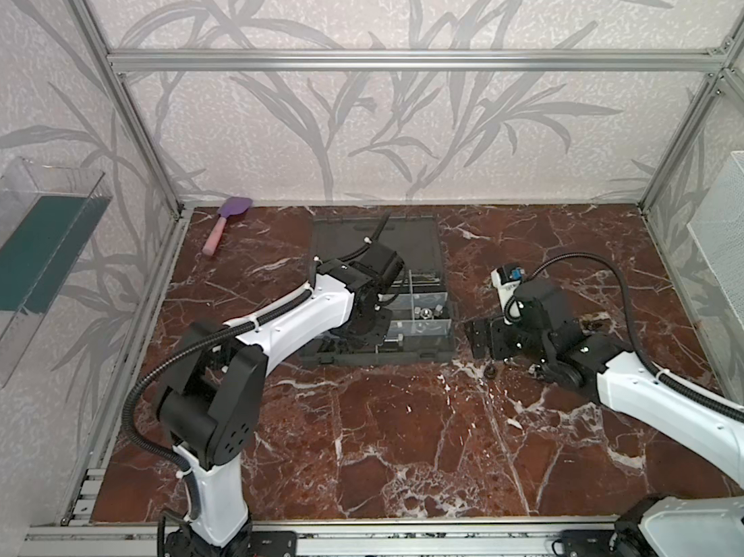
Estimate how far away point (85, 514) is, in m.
0.81
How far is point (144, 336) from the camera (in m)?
1.03
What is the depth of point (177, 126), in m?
1.10
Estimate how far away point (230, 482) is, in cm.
58.7
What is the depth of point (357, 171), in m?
1.21
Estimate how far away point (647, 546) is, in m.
0.64
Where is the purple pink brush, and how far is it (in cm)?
(235, 204), 125.5 cm
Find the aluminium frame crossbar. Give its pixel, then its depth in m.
(672, 61), 0.965 m
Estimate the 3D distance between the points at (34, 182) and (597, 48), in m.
1.03
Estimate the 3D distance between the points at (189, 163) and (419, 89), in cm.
57.3
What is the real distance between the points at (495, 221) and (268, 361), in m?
0.83
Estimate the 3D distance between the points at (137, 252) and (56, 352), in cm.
31.3
